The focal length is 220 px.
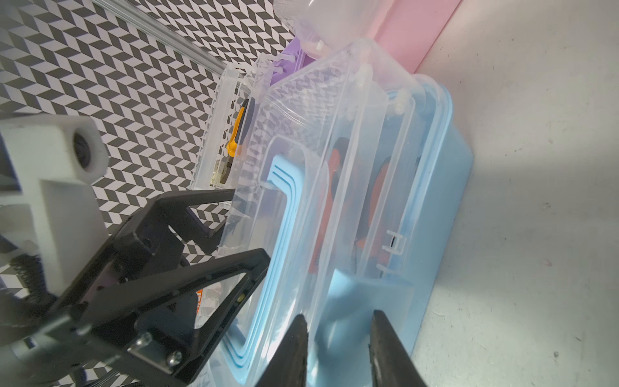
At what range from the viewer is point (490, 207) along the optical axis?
0.150 m

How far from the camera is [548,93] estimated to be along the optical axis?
14.1cm

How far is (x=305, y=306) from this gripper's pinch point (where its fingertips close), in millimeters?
17

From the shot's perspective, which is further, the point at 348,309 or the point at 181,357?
the point at 181,357

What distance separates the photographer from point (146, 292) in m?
0.108

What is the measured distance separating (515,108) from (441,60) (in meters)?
0.082

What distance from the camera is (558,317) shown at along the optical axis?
116 mm

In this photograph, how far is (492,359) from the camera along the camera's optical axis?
0.132 m

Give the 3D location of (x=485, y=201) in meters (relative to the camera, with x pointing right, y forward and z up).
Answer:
(0.120, 0.153, -0.003)

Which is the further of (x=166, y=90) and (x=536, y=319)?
(x=166, y=90)

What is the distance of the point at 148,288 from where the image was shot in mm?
109

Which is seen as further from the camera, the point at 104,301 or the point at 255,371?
the point at 255,371

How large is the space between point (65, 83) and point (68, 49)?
0.249 ft

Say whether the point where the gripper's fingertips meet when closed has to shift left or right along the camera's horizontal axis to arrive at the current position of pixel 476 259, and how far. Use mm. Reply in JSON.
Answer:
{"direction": "right", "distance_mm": 106}

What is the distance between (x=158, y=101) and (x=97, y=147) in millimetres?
619

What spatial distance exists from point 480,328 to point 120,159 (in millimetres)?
790

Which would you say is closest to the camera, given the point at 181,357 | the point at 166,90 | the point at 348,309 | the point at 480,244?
the point at 348,309

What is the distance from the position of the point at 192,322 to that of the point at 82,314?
5.2 centimetres

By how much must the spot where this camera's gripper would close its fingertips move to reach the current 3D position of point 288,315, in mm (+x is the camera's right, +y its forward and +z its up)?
(-19, 20, -7)

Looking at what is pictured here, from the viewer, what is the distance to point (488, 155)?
158 millimetres

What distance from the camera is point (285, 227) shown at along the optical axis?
13.2cm

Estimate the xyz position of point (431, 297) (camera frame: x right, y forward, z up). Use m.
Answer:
(0.088, 0.165, -0.071)

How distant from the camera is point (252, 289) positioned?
0.136 metres

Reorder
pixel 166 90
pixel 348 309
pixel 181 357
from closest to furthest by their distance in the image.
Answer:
pixel 348 309 < pixel 181 357 < pixel 166 90

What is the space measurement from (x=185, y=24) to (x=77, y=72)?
0.280m

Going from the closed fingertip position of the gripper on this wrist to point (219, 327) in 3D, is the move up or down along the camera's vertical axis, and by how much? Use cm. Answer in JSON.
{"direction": "down", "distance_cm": 2.2}

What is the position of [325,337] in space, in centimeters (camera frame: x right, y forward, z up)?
(0.4, 9.0, -5.4)
